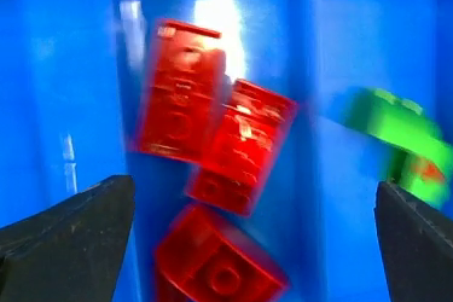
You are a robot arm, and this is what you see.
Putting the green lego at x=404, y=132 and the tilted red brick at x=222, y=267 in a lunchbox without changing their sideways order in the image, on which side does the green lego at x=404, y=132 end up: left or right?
right
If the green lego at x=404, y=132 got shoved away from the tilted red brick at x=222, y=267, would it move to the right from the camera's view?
yes
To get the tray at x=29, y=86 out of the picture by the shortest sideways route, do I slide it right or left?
left
